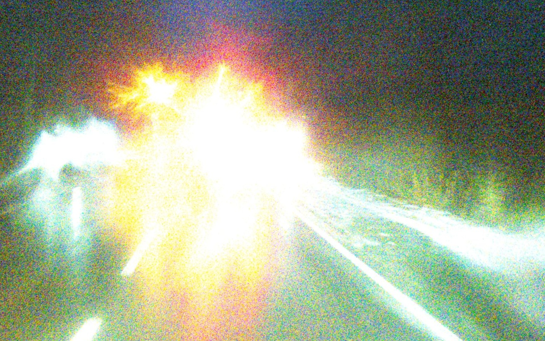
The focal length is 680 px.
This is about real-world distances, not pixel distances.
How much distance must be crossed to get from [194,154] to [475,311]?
14101mm

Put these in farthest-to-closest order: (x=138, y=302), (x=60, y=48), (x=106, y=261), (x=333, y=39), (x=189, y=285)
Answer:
(x=333, y=39)
(x=60, y=48)
(x=106, y=261)
(x=189, y=285)
(x=138, y=302)

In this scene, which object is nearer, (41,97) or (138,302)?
(138,302)

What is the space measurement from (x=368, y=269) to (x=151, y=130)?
66648 millimetres

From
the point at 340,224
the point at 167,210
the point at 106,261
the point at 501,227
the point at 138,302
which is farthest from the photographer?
the point at 167,210

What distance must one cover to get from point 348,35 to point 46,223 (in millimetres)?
15758

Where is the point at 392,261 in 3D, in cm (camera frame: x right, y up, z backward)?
(160, -115, -915)

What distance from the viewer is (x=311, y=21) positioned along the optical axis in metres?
41.2

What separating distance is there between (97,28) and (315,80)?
12.4 m

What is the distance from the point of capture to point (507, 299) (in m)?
7.07

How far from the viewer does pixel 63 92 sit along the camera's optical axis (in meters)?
30.1

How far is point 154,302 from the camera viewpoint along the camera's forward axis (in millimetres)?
6751

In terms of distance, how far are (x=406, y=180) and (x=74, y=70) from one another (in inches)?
933

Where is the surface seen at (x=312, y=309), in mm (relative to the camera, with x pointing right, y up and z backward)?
(382, -1266, -6538)

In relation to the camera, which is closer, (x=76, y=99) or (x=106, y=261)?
(x=106, y=261)

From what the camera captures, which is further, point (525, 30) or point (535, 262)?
point (525, 30)

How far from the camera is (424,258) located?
31.2ft

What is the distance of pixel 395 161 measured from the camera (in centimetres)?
2059

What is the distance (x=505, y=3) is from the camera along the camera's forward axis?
18.9 metres

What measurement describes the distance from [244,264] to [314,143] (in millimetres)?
23362

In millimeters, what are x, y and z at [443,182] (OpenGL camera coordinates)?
(4081, -269, -16373)

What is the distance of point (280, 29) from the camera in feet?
139

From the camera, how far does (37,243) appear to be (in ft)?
91.2
